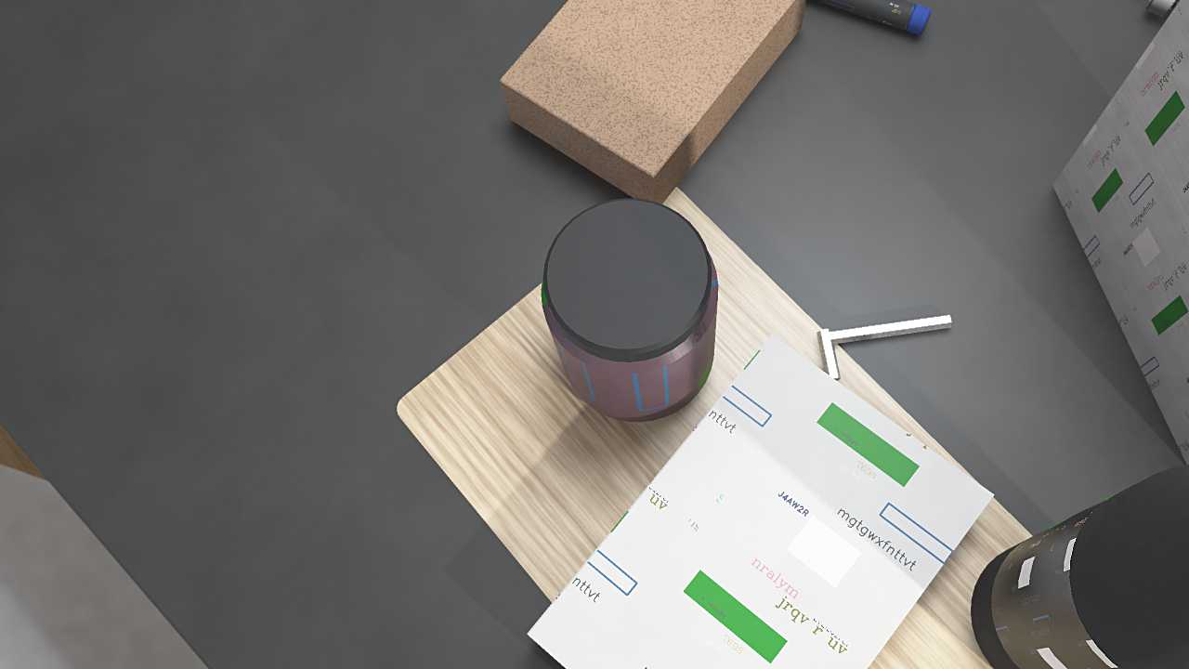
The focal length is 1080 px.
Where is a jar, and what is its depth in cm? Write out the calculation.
Position in the image: (632, 308)
Opposite edges: (543, 309), (716, 309)
Span in pixels = 716 - 543 = 173 px
True span ≈ 8.0 cm
Distance from the camera = focal length · true span / span in pixels = 1080 · 8.0 / 173 = 49.9 cm
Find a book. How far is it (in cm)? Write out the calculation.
Position in the image: (769, 536)
Opposite edges: (654, 479), (873, 658)
Span in pixels = √((873 - 654)² + (658 - 479)²) = 283 px
True span ≈ 13.3 cm
Distance from the camera = focal length · true span / span in pixels = 1080 · 13.3 / 283 = 50.8 cm
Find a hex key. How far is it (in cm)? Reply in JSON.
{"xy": [871, 333], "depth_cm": 58.6}
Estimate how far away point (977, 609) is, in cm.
52.7
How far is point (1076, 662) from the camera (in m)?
0.42
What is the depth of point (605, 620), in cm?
52.1
